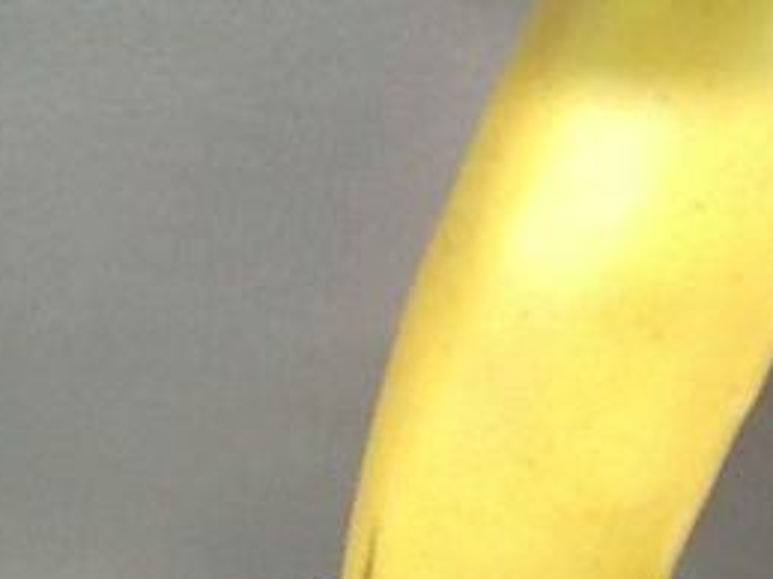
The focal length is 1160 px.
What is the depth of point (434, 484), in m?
0.12
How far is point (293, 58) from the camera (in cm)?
20.5
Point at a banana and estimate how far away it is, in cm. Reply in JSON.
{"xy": [702, 91], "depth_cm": 10.3}
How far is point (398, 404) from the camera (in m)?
0.12
